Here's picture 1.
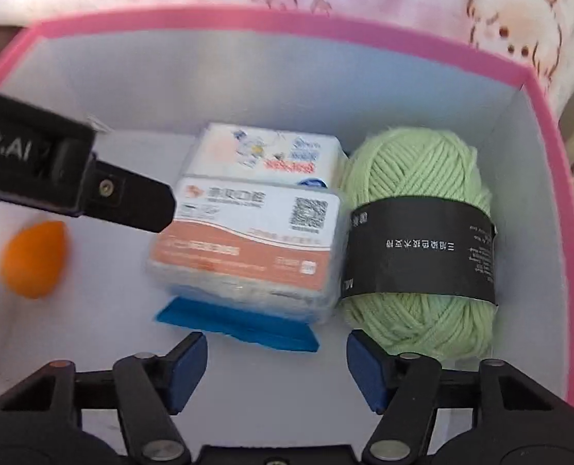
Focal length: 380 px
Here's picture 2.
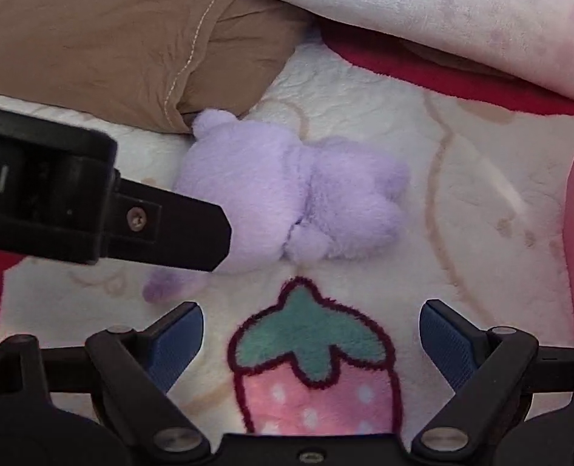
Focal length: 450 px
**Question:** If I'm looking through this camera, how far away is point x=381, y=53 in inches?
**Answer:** Looks like 10.9 in.

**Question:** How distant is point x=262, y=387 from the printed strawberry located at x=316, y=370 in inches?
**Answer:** 0.8 in

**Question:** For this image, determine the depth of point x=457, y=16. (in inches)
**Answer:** Looks like 8.3 in.

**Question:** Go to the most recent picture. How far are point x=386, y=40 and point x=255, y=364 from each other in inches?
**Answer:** I get 9.2 in.

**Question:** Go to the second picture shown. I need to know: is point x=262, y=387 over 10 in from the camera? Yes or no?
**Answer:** no

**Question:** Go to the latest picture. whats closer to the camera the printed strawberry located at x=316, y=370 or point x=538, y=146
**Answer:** The printed strawberry located at x=316, y=370 is closer.

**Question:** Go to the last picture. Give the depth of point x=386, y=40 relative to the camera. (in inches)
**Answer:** That's 11.3 in.

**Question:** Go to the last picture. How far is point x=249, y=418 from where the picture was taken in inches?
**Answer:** Roughly 5.9 in.

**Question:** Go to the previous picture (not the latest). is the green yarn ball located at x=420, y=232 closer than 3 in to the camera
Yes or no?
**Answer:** no

